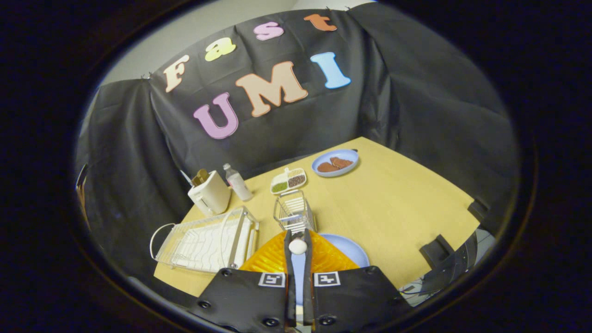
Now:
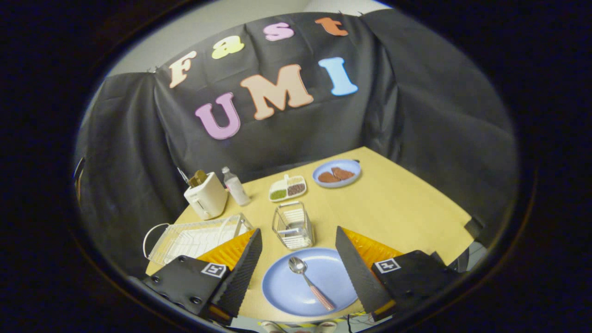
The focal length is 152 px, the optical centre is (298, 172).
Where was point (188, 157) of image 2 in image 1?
[190, 159]
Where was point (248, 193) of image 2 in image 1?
[250, 188]
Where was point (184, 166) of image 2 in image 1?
[186, 168]
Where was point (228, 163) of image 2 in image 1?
[229, 160]
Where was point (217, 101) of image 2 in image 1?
[214, 101]
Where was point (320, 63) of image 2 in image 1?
[312, 58]
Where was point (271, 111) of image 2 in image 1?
[267, 108]
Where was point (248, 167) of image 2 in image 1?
[249, 164]
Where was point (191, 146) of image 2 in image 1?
[192, 147]
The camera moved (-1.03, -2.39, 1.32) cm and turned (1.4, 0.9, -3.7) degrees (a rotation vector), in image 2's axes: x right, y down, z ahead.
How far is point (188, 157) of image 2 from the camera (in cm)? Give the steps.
In image 1: (190, 159)
Lens distortion: too large to triangulate
Depth ≈ 96.8 cm
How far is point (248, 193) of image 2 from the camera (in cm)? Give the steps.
In image 1: (250, 188)
Lens distortion: small
With the camera's turn undone = (250, 188) rotated by (-1.4, -0.9, 3.7) degrees = (246, 189)
Parallax in y = 189 - 193 = -4 px, too small to triangulate
Depth ≈ 76.0 cm
